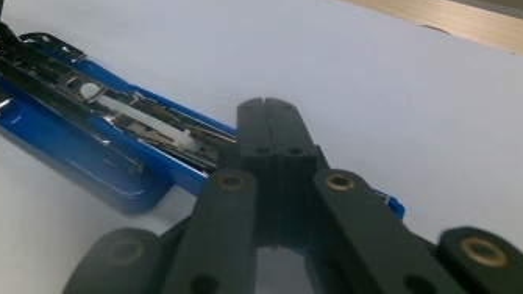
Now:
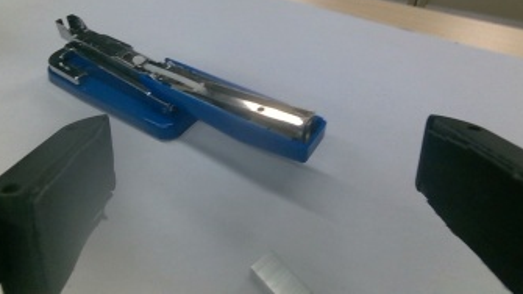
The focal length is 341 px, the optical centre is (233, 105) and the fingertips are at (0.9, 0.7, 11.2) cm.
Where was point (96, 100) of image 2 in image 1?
[27, 145]
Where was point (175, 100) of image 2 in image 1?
[145, 158]
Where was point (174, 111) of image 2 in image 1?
[144, 172]
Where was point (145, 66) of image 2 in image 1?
[100, 100]
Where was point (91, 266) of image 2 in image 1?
out of view
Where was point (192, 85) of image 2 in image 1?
[172, 134]
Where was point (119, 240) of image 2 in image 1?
out of view
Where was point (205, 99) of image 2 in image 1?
[192, 161]
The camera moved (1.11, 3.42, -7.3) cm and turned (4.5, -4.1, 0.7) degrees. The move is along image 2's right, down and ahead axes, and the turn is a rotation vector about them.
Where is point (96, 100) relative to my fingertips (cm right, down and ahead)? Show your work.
In image 1: (27, 145)
Lens distortion: small
Without the rotation = (27, 145) rotated by (-4.5, 4.1, -0.7) degrees = (57, 173)
Parallax in y = 173 - 100 = 73 px
Pixels from centre = 173 - 105 = 68 px
Depth = (focal length * move down - pixels from centre * move ahead) / parallax = (341 * 3.42 - 68 * (-7.3)) / 73 = (1166.22 - (-496.4)) / 73 = 1662.62 / 73 = 22.8 cm
Right of the camera = (x - centre x) * depth / focal length = (96 - 233) * 22.8 / 341 = -9.2 cm
Down from the camera = (y - centre y) * depth / focal length = (100 - 105) * 22.8 / 341 = -0.3 cm
Offset = (right, down, depth) - fingertips = (-9.2, -0.3, 22.8) - (0.9, 0.7, 11.2) = (-10.1, -1.0, 11.6) cm
Between the fingers? no
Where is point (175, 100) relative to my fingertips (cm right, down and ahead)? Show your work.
In image 1: (145, 158)
Lens distortion: small
Without the rotation = (145, 158) rotated by (-4.5, 4.1, -0.7) degrees = (170, 186)
Parallax in y = 186 - 100 = 86 px
Pixels from centre = 186 - 105 = 81 px
Depth = (focal length * move down - pixels from centre * move ahead) / parallax = (341 * 3.42 - 81 * (-7.3)) / 86 = (1166.22 - (-591.3)) / 86 = 1757.52 / 86 = 20.4 cm
Right of the camera = (x - centre x) * depth / focal length = (175 - 233) * 20.4 / 341 = -3.5 cm
Down from the camera = (y - centre y) * depth / focal length = (100 - 105) * 20.4 / 341 = -0.3 cm
Offset = (right, down, depth) - fingertips = (-3.5, -0.3, 20.4) - (0.9, 0.7, 11.2) = (-4.4, -1.0, 9.2) cm
Between the fingers? no
